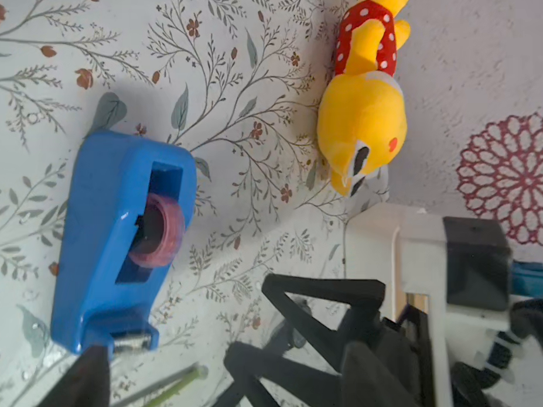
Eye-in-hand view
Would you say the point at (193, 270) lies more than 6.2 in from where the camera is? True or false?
True.
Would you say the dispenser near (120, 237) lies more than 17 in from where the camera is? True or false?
False.
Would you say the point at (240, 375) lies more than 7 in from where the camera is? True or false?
True.
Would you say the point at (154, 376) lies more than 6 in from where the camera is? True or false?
True.
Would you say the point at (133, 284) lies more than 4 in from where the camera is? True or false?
True.
